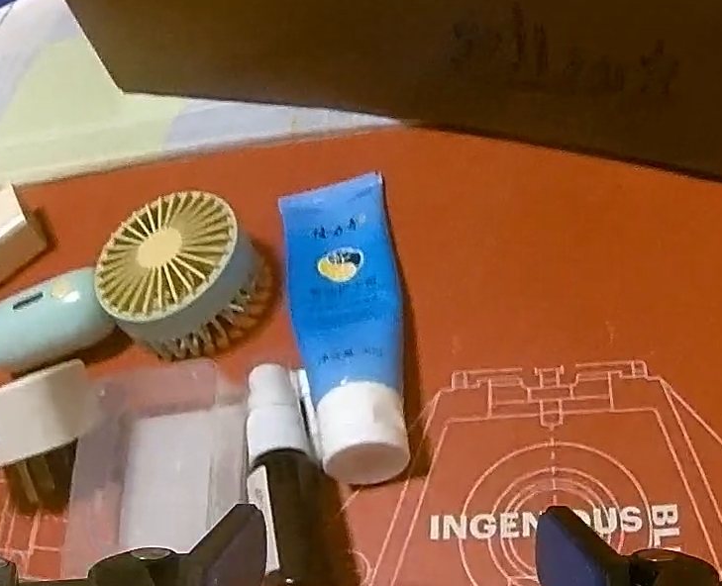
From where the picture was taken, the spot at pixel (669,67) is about 24.2cm away.
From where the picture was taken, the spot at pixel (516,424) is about 24.1cm away.
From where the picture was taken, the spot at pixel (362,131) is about 34.4cm away.
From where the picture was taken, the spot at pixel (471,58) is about 28.3cm away.
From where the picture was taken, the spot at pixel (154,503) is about 25.2cm away.
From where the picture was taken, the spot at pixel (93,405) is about 25.7cm away.
